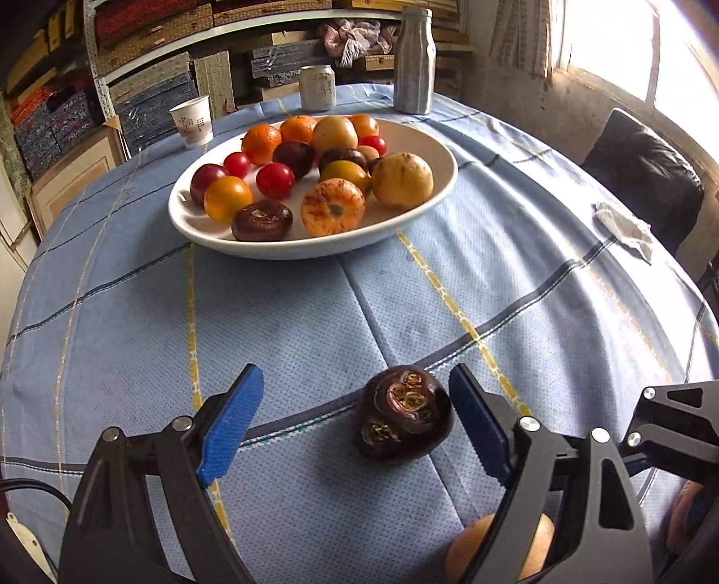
Does the camera see the surface at [338, 462] at a greater distance than the surface at [178, 168]?
Answer:
nope
Does the camera see the surface at [234, 355] at a greater distance than the surface at [282, 109]?
Answer:
nope
Does the camera see the surface at [259, 279] at a greater distance than the surface at [483, 147]?
Answer:
nope
what is distance of the surface at [500, 237] to the camera
Answer:
About 7.9 inches.
Between the surface at [178, 168] and the surface at [259, 279], how far is it?
Answer:
Around 11.7 inches, point to point.
